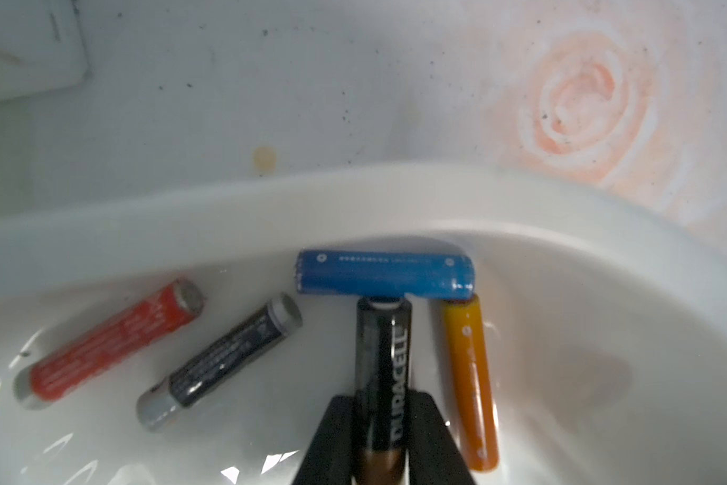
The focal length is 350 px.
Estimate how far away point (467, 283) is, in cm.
8.5
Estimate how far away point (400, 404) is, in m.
0.080
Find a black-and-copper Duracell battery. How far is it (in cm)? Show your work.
Pixel: (382, 316)
Edge pixels: (355, 394), (407, 395)
Apparent span = √((407 − 355)² + (395 − 394)²) = 52 px
True span ≈ 1.2 cm
Distance = focal length × true span ÷ apparent span = 350 × 1.2 ÷ 52 = 8.1 cm
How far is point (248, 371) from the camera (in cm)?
8.9
